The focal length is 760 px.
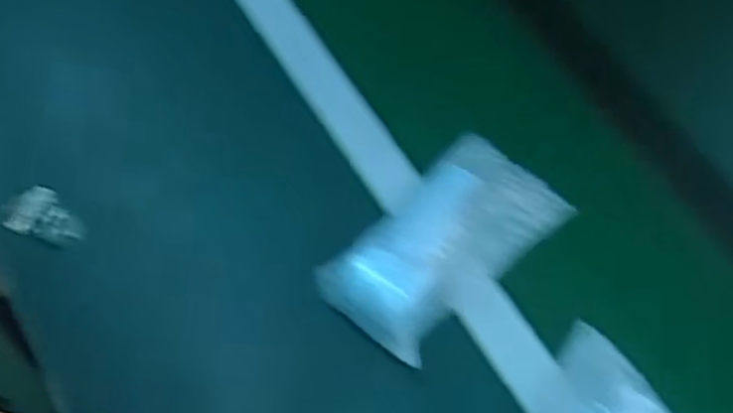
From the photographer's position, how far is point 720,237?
57.3cm

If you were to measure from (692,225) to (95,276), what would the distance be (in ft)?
2.235

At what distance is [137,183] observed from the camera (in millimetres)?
861

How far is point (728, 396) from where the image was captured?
0.554 meters

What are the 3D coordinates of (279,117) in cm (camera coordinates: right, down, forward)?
(-9.1, -9.3, 78.7)

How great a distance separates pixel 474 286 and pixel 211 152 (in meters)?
0.379

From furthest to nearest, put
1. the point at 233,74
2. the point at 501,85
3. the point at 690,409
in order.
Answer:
the point at 501,85 > the point at 233,74 > the point at 690,409

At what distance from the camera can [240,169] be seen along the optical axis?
835mm

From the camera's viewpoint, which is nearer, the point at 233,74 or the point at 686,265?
the point at 686,265

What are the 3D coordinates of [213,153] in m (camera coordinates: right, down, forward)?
(-0.171, -0.059, 0.840)

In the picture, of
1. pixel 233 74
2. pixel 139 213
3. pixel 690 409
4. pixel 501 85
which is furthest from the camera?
pixel 501 85

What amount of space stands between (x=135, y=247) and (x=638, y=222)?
58.1 centimetres

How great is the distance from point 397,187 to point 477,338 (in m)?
0.152

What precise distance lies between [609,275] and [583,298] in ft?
0.090

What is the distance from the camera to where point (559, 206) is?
0.618m

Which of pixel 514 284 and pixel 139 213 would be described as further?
pixel 139 213

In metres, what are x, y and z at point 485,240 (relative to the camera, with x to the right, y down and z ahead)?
(0.094, 0.027, 0.601)

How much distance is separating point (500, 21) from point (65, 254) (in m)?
0.786

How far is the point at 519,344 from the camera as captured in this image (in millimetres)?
583

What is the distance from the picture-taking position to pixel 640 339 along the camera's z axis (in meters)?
0.574

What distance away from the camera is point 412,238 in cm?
59.8

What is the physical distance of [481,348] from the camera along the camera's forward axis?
1.916ft

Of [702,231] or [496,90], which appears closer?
[702,231]
